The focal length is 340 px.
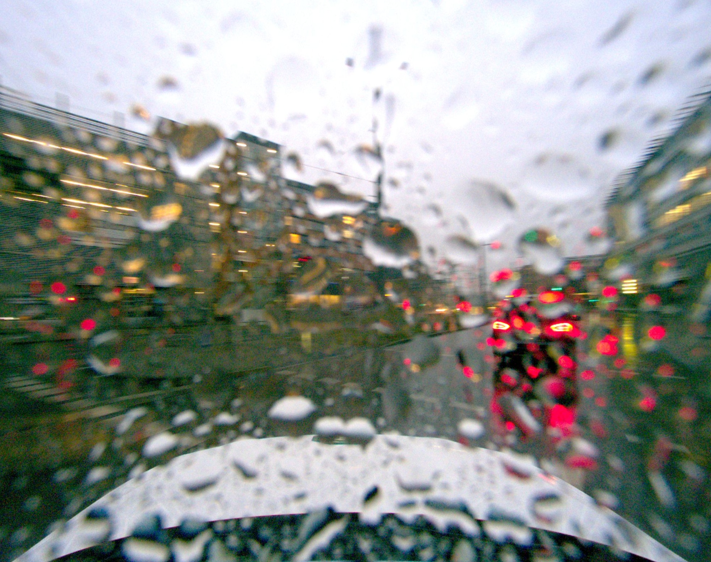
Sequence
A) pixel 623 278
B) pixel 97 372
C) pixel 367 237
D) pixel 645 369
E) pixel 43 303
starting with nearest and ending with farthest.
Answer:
pixel 97 372 < pixel 645 369 < pixel 367 237 < pixel 43 303 < pixel 623 278

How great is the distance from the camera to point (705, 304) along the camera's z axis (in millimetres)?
40345

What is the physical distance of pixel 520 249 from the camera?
8282mm

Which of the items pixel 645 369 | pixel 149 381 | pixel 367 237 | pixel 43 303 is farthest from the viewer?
pixel 43 303

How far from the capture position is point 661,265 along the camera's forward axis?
53868 mm

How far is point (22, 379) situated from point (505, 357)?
10956 millimetres

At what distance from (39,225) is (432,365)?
1749 inches

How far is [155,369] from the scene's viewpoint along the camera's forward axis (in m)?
7.35

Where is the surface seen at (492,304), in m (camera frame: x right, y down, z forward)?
(3.29, 0.58, 8.48)

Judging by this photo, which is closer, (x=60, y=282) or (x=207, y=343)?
(x=207, y=343)

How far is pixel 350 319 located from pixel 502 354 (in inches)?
1243

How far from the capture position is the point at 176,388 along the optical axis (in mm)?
7068

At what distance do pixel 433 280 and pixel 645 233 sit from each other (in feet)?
116

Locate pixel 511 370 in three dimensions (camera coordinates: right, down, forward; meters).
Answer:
(3.65, 2.09, 8.15)

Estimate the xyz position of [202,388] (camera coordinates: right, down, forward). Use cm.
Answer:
(-344, 237, 731)

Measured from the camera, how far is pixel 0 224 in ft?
106

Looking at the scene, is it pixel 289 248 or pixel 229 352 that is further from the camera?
pixel 289 248

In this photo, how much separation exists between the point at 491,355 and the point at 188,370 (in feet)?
23.6

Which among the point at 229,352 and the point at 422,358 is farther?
the point at 422,358

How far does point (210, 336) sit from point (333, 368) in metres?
3.04

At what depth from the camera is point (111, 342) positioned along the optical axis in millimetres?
18558

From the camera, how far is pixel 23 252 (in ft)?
109

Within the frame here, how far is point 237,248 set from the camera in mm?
13485
